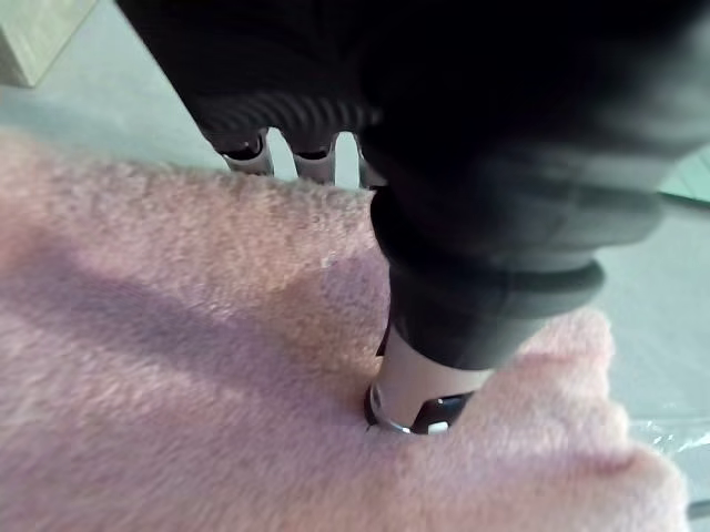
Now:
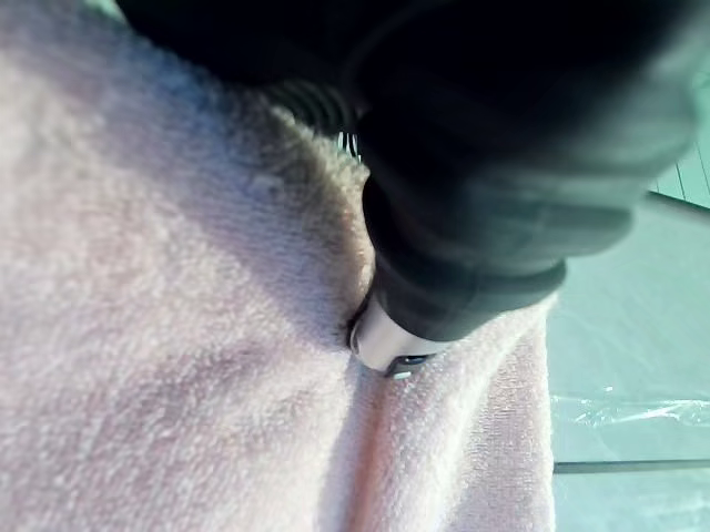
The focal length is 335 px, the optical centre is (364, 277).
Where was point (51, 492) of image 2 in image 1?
out of view
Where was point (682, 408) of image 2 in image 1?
out of view
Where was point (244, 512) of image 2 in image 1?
out of view
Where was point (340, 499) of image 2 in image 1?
out of view
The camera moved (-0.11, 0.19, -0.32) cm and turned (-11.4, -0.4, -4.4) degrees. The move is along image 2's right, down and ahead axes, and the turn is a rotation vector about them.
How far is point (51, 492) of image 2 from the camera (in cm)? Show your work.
In image 1: out of view, so can't triangulate
Depth ~ 11.3 cm
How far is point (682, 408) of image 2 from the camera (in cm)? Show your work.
In image 1: out of view, so can't triangulate
Depth ~ 19.5 cm
